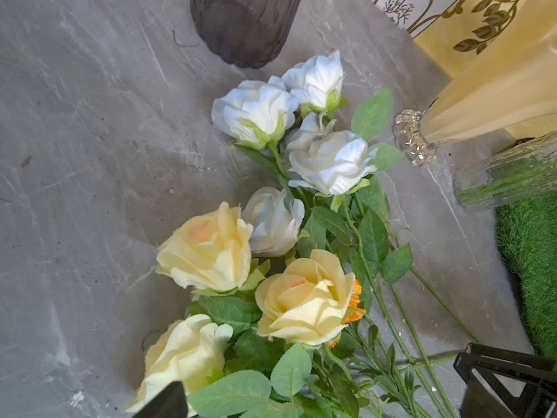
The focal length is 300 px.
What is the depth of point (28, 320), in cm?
21.2
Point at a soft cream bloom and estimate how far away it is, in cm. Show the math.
Location: (205, 256)
Edges: (166, 240), (250, 250)
Size in the image = √((250 − 166)² + (250 − 240)²) = 85 px
Physical size ≈ 5.7 cm
Depth = focal length × physical size ÷ size in the image = 300 × 5.7 ÷ 85 = 20.1 cm
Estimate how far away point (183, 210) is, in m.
0.281
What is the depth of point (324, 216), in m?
0.306
